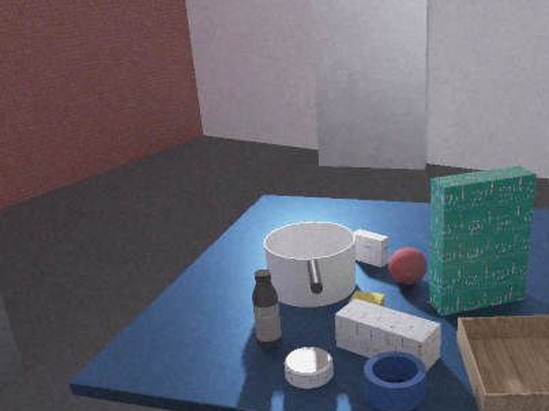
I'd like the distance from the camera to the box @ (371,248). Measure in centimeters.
About 148 cm

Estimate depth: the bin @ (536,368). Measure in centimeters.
About 106 cm

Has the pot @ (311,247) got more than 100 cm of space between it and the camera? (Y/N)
Y

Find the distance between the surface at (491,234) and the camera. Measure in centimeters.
About 121 cm

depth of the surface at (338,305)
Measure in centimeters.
About 133 cm

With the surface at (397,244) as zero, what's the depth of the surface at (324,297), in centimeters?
About -26 cm

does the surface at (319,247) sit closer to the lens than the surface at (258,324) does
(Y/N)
N

